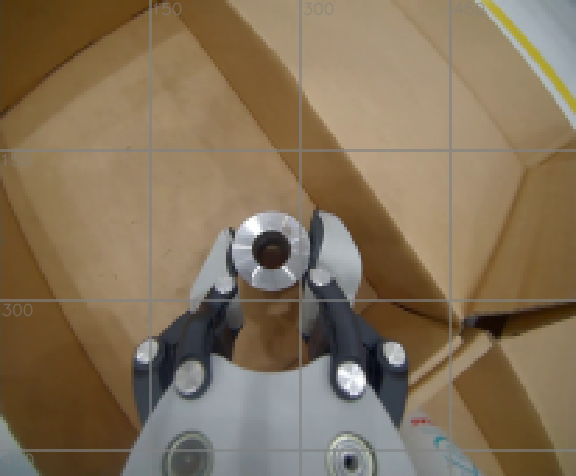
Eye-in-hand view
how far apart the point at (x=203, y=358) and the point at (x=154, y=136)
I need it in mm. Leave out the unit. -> 165
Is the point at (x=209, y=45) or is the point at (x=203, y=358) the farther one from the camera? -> point at (x=209, y=45)
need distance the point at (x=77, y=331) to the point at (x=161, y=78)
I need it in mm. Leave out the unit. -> 204
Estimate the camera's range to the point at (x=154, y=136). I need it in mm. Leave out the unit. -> 161
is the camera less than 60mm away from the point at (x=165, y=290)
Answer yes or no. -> No.
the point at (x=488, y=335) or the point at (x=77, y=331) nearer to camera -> point at (x=488, y=335)
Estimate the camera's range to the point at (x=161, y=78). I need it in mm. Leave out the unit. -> 165
